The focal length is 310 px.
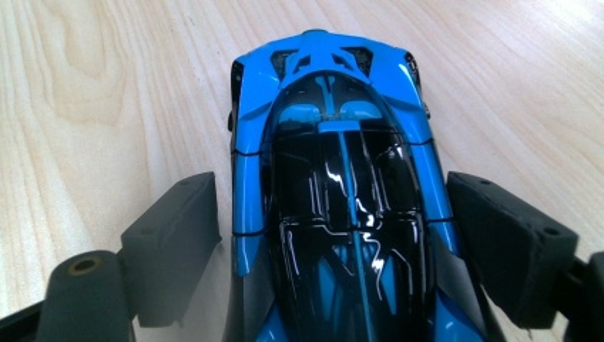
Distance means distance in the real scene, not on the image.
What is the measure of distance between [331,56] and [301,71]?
10 mm

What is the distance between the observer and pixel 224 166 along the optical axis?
120 mm

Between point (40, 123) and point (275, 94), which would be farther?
point (40, 123)

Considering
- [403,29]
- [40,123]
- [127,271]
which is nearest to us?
[127,271]

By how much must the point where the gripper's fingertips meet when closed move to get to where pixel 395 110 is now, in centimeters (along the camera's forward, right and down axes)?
(-2.8, 1.7, -2.3)

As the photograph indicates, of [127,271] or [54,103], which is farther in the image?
[54,103]

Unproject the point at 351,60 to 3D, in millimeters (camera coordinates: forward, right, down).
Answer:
(89, 14, -32)

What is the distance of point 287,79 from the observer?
0.087 metres

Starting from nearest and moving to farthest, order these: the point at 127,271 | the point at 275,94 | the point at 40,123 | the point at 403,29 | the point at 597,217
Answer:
the point at 127,271 < the point at 275,94 < the point at 597,217 < the point at 40,123 < the point at 403,29

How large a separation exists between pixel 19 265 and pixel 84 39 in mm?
110

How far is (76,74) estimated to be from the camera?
0.143 meters

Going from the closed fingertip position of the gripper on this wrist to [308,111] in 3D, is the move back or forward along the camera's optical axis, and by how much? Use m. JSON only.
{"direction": "back", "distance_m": 0.032}

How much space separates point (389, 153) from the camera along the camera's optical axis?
7.5 cm

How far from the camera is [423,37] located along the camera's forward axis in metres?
0.148

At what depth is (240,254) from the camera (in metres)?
0.072

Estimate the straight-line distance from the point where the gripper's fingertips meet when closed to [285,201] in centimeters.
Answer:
4.3

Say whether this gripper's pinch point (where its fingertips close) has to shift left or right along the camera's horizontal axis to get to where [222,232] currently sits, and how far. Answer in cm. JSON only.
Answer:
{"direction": "left", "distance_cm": 3.3}

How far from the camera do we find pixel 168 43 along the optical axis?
15.0 cm

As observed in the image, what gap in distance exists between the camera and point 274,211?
0.072m

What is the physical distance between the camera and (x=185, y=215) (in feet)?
0.241

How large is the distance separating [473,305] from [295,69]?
73 mm

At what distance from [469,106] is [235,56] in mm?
106

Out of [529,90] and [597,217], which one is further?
[529,90]

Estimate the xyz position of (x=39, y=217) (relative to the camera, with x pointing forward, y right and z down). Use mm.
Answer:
(112, -96, 17)

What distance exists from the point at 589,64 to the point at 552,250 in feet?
0.432

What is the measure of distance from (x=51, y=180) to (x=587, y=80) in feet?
0.743

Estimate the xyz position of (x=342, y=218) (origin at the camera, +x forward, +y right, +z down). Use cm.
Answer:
(6.8, 0.9, 1.1)
